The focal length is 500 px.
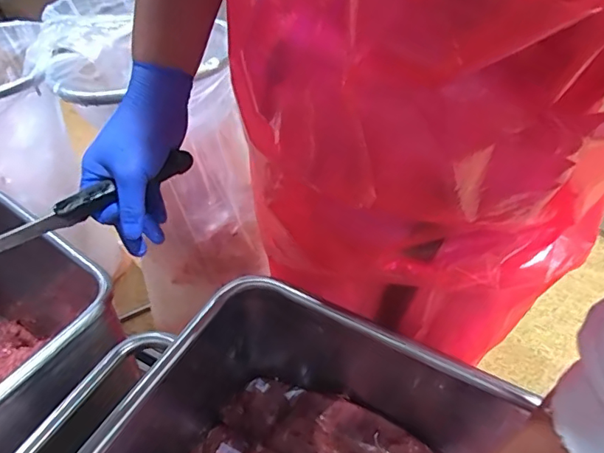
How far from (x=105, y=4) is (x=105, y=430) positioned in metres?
1.083

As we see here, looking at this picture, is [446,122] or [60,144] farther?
[60,144]

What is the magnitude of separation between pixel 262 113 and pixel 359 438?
45.4 cm

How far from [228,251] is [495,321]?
0.589 metres

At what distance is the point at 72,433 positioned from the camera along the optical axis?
52.6 centimetres

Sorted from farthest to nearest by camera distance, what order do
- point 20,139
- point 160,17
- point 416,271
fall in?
point 20,139, point 416,271, point 160,17

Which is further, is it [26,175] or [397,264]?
[26,175]

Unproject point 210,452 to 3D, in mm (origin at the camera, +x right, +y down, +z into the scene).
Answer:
(-132, 327, 694)

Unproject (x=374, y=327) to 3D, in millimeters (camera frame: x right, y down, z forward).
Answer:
(80, 114, 562)

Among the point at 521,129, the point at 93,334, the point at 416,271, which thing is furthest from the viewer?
the point at 93,334

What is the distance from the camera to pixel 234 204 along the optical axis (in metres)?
1.008

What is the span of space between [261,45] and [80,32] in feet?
2.357

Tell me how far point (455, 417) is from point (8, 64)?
1092 mm

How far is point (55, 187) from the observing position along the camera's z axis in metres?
1.059

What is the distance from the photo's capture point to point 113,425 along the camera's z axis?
1.556 feet

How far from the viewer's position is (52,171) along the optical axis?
1.035 m

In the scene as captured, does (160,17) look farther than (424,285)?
No

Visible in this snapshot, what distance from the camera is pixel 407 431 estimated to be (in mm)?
656

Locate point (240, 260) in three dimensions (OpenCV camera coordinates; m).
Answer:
(-0.129, 0.073, 1.038)

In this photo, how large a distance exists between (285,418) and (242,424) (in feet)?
0.233

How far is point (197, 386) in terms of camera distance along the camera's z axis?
2.039ft

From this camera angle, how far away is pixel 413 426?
2.168 feet

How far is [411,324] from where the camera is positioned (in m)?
0.593
